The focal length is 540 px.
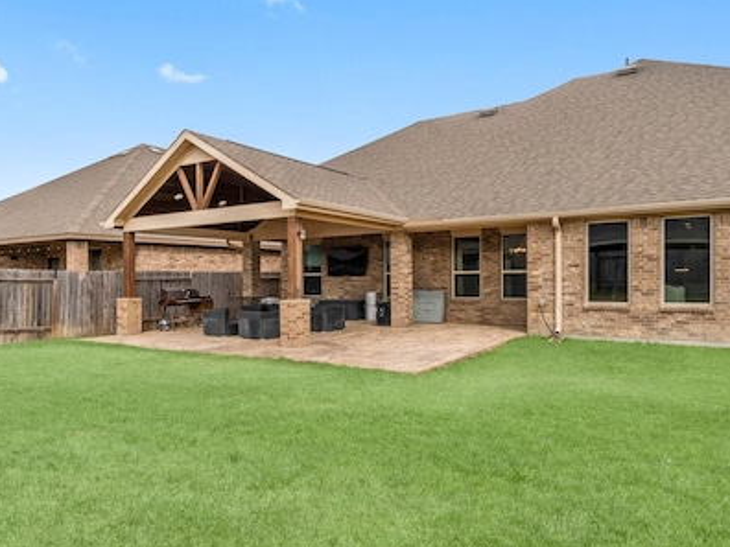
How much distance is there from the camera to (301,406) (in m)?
6.35

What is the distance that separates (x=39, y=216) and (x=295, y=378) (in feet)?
51.4

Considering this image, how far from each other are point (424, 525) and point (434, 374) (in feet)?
17.4

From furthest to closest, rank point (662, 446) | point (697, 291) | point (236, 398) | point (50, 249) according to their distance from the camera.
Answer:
1. point (50, 249)
2. point (697, 291)
3. point (236, 398)
4. point (662, 446)

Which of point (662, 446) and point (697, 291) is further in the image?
point (697, 291)

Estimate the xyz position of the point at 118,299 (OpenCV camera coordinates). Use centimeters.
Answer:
(-674, 72, 1501)

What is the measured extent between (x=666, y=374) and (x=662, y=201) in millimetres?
4640

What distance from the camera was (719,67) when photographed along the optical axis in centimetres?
1511

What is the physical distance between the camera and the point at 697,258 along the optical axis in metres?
11.3

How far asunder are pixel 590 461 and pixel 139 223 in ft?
42.6

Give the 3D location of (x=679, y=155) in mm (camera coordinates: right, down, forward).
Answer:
(7315, -2730, 12510)

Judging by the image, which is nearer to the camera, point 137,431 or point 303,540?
point 303,540

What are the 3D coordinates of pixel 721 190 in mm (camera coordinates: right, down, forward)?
(7276, -1680, 10933)

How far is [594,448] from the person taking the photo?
4653 millimetres

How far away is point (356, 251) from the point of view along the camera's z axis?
57.1 feet

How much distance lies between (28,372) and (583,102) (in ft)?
52.7

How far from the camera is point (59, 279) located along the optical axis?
580 inches

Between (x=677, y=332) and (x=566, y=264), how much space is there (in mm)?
2743

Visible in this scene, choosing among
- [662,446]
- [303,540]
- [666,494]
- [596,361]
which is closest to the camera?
[303,540]

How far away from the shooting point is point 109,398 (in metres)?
6.86

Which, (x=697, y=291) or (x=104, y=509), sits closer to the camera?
(x=104, y=509)

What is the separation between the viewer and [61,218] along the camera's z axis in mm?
18261

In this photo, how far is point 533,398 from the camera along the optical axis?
6.57m
